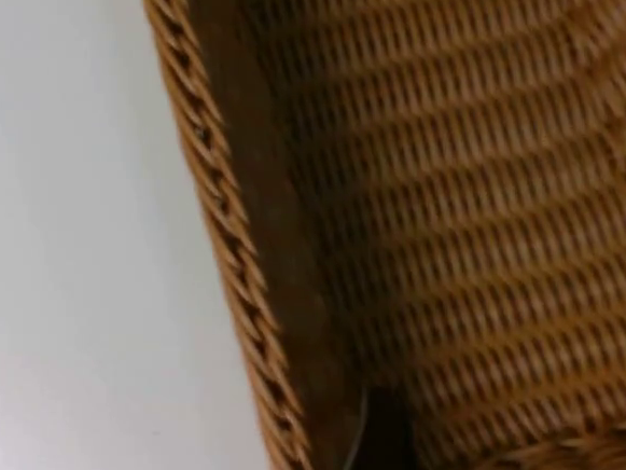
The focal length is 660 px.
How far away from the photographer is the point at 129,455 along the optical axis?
275 millimetres

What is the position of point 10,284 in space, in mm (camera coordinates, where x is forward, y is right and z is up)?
(289, -131, -21)

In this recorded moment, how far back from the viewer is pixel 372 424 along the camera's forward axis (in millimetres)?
99

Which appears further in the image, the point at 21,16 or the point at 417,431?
the point at 21,16

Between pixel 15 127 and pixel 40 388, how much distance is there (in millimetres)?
115

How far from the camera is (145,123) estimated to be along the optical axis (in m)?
0.296

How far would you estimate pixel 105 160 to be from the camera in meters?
0.295

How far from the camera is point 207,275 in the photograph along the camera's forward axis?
285 mm

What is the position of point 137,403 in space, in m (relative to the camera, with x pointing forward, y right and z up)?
(0.279, -0.074, -0.071)

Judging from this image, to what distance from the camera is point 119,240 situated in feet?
0.949

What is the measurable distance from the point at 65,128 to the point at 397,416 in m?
0.243

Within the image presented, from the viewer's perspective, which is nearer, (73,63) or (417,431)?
(417,431)

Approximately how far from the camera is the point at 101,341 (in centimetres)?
28.3

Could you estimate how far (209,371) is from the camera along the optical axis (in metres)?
0.279

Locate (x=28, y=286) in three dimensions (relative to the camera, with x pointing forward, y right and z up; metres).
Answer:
(0.289, -0.123, -0.022)

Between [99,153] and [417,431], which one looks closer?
[417,431]

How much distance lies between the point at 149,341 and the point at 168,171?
74 millimetres

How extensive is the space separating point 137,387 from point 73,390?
0.088 feet

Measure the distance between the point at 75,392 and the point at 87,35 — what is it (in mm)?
159

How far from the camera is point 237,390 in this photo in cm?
27.7

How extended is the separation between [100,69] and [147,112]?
0.030 metres
